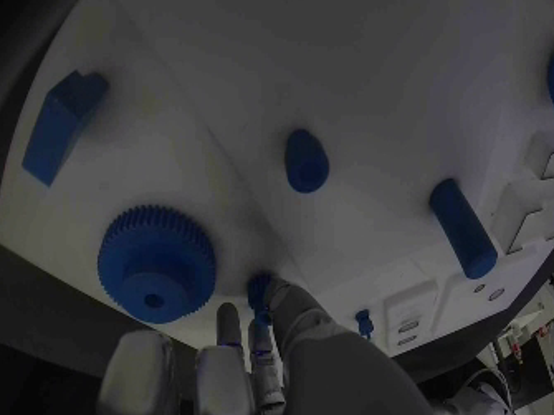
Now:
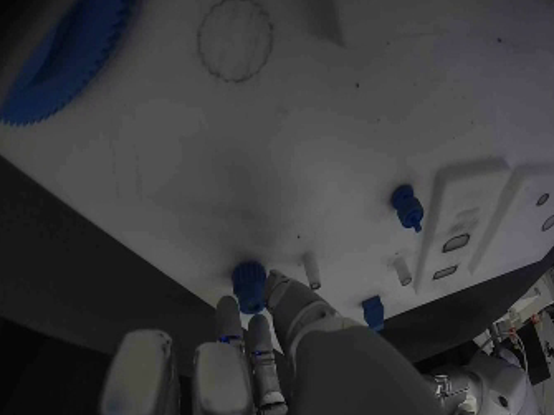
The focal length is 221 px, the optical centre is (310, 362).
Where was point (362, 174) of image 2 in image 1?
[333, 313]
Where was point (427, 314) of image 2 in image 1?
[407, 358]
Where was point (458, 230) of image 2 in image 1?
[408, 321]
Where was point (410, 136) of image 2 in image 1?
[360, 292]
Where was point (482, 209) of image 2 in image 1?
[424, 307]
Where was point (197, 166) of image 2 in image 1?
[243, 324]
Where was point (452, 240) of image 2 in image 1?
[405, 326]
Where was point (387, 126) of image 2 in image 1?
[344, 293]
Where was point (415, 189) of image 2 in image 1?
[370, 309]
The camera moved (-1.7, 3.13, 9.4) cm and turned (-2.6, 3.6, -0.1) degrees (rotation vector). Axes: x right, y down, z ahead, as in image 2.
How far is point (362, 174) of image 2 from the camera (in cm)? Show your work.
Match in image 1: (333, 313)
Lens distortion: too large to triangulate
Depth by eye ~ 9.1 cm
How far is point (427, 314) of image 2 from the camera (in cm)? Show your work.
Match in image 1: (407, 358)
Lens distortion: too large to triangulate
Depth by eye ~ 28.4 cm
